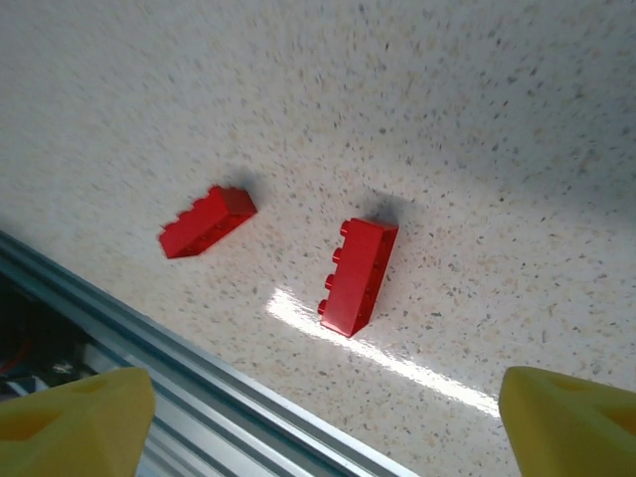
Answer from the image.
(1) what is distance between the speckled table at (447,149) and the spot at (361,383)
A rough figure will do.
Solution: 15 centimeters
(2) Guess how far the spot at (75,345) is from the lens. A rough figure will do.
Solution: 36 centimeters
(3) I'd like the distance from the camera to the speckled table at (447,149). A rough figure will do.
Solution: 21 centimeters
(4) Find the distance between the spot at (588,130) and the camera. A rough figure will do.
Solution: 18 centimeters
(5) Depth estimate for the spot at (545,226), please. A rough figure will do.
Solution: 20 centimeters
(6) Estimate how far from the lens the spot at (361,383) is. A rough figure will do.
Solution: 24 centimeters
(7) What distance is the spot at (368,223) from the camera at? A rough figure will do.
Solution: 20 centimeters
